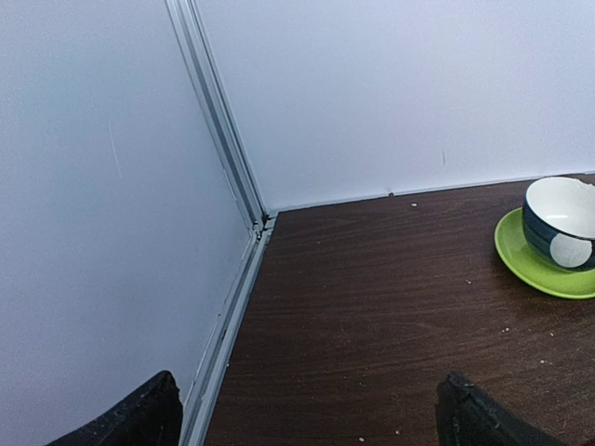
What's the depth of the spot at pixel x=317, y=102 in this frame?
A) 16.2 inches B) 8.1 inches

A

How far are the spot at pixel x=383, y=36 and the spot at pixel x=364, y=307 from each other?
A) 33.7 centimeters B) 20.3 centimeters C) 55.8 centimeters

A

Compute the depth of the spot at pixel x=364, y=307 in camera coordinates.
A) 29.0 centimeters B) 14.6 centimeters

A

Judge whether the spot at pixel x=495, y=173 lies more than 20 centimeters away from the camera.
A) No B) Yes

B

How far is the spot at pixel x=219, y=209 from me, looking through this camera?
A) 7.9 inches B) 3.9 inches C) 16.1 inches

C

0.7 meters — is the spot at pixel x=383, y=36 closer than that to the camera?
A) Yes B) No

A

